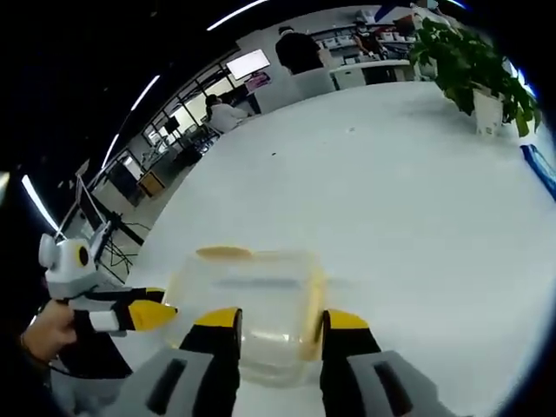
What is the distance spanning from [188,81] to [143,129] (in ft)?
7.477

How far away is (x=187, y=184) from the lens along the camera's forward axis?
0.669m

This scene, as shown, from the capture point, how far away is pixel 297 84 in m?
0.758

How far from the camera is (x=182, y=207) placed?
52.1 centimetres

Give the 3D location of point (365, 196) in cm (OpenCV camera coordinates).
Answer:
(12.1, -3.5, 23.4)

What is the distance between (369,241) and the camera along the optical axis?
19.1 cm

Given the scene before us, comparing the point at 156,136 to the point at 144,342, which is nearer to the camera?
the point at 144,342

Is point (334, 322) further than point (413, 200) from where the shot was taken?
No

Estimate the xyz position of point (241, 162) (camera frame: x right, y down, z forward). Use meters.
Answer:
(-0.114, -0.177, 0.523)

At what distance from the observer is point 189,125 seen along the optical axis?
4100 millimetres

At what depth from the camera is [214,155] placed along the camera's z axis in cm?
77.7

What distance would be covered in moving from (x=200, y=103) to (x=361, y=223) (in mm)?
5147

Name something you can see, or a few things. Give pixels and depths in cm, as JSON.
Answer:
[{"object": "container", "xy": [248, 304], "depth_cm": 18.3}]

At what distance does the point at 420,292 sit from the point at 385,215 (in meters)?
0.107

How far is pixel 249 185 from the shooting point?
39.8 centimetres

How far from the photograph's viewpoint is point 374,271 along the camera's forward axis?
16.6 cm

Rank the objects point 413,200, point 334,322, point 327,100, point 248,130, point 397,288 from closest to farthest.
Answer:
point 334,322, point 397,288, point 413,200, point 327,100, point 248,130

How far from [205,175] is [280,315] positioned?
1.906 feet
